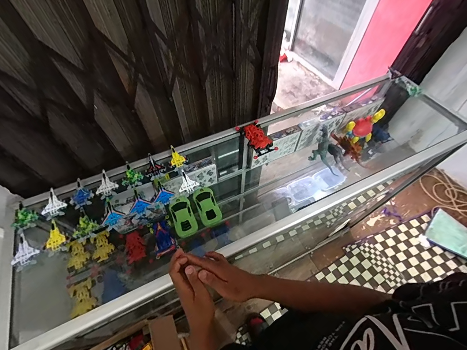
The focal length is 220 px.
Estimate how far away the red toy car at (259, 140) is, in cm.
73.8
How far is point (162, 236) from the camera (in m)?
0.780
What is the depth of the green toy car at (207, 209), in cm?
85.3
